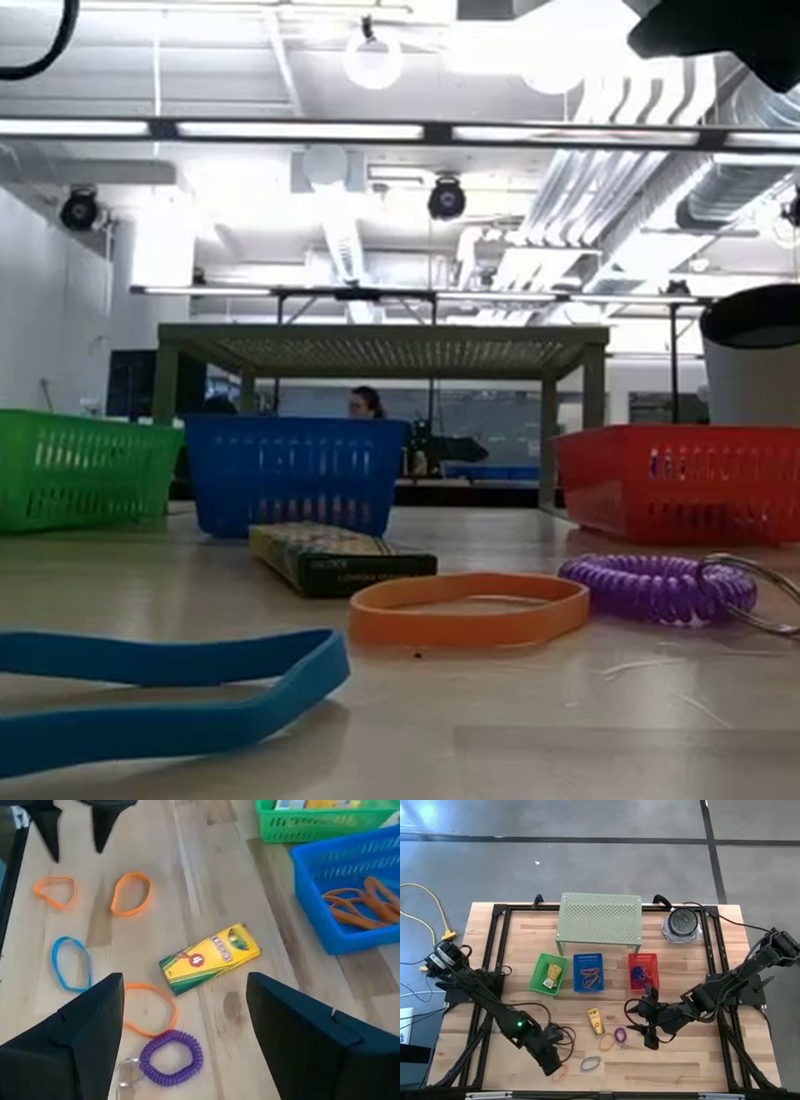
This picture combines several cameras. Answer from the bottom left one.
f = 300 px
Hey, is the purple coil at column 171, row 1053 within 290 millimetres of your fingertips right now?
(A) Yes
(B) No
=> (A) Yes
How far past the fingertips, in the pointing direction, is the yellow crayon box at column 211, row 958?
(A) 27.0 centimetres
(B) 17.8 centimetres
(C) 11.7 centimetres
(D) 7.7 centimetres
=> (B) 17.8 centimetres
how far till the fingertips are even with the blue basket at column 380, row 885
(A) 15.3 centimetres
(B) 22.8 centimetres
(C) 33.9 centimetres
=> (B) 22.8 centimetres
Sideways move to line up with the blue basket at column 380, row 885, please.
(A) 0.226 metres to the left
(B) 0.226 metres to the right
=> (B) 0.226 metres to the right
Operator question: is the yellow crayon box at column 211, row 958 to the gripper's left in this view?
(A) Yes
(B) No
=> (B) No
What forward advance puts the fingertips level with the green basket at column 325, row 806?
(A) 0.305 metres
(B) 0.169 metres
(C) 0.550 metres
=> (A) 0.305 metres
